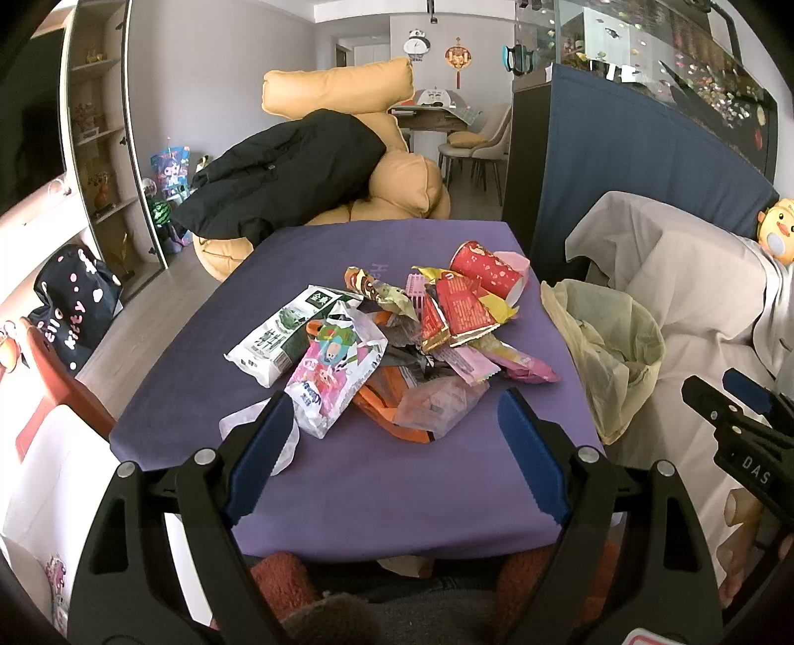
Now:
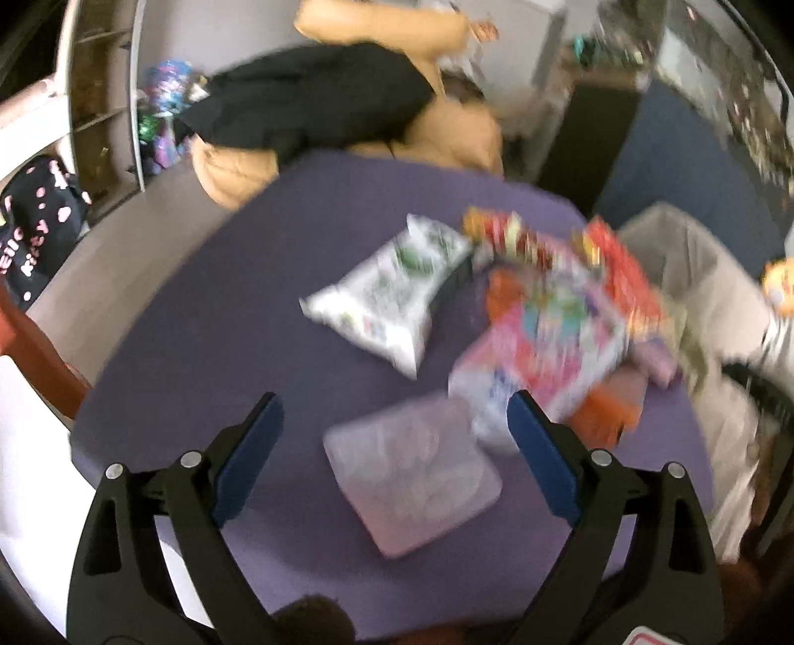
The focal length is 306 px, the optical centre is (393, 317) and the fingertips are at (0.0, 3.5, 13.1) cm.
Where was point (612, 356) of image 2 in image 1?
[369, 368]
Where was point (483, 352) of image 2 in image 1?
[297, 372]
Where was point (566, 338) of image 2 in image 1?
[341, 357]
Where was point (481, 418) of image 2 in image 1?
[300, 412]
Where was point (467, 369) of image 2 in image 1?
[290, 385]
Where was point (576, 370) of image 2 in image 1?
[344, 379]
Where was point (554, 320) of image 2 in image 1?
[336, 346]
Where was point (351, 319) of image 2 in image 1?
[244, 360]
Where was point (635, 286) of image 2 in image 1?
[458, 302]
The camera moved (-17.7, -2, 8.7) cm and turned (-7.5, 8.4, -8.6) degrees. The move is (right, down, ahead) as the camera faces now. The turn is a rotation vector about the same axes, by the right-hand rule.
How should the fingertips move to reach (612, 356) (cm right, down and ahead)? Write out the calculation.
In image 1: (369, 368)
Lens distortion: too large to triangulate
Depth ≈ 14.1 cm
Right of the camera ≈ 12.5 cm
Down from the camera ≈ 2.2 cm
Offset = (right, down, depth) − fingertips = (12.5, 2.2, 14.1) − (0.0, 3.5, 13.1) = (12.5, -1.3, 1.0) cm
Between the fingers? no
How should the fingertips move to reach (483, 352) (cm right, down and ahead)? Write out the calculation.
In image 1: (297, 372)
Lens distortion: small
With the camera's turn undone = (297, 372) rotated by (7.5, -8.4, 8.6) degrees = (242, 314)
Shift in x = 242 − 483 = -241 px
Pixels from centre = 242 − 393 = -151 px
Depth = (focal length × move right − pixels from centre × move ahead) ÷ shift = (306 × (-17.7) − (-151) × 8.7) ÷ (-241) = (-5416.2 − (-1313.7)) ÷ (-241) = -4102.5 ÷ (-241) = 17.0 cm
Right of the camera ≈ 5.2 cm
Down from the camera ≈ 2.0 cm
Offset = (right, down, depth) − fingertips = (5.2, 2.0, 17.0) − (0.0, 3.5, 13.1) = (5.2, -1.5, 3.9) cm
Between the fingers? no
